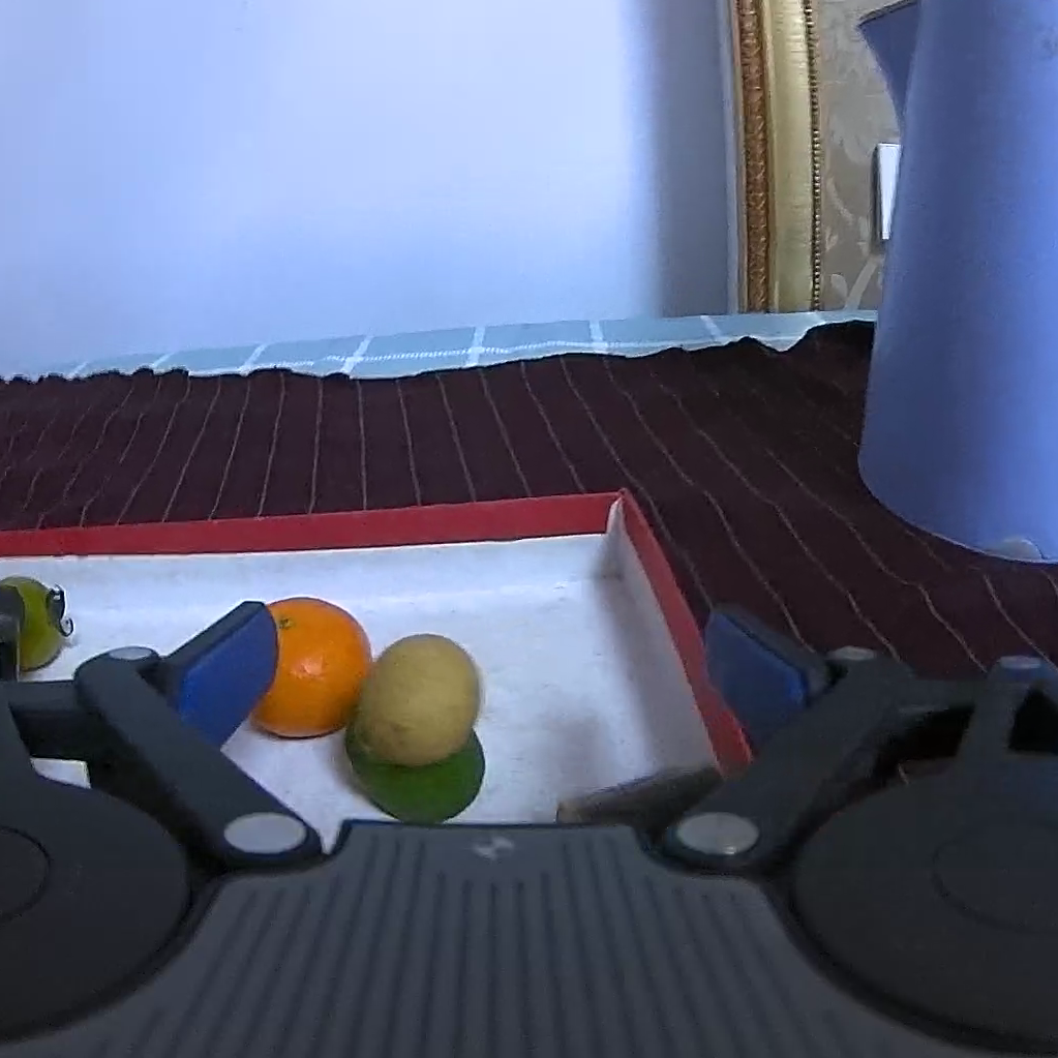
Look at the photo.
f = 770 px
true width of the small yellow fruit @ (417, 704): 28 millimeters
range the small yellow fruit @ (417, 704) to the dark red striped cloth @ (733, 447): 250 millimeters
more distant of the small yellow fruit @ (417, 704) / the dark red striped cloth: the dark red striped cloth
